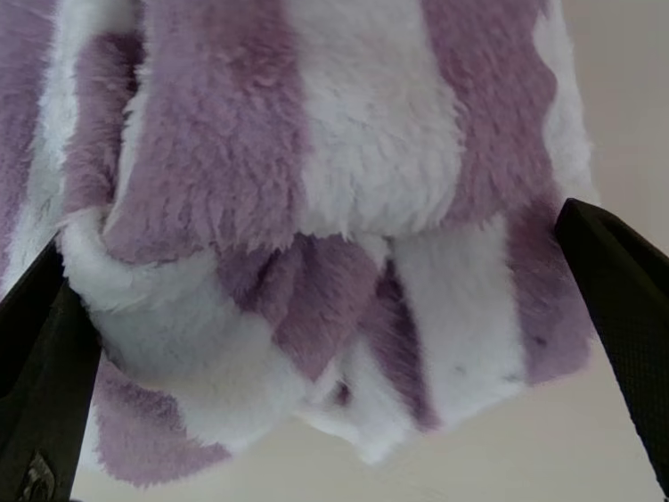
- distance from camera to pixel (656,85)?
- Approximately 5.8 inches.
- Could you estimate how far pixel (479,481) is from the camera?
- 6.8 inches from the camera.
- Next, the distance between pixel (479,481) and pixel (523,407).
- roughly 1.1 inches
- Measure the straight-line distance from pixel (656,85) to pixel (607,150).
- 0.8 inches
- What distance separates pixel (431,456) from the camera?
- Somewhere near 6.7 inches.
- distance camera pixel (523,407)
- I'd estimate 6.5 inches.
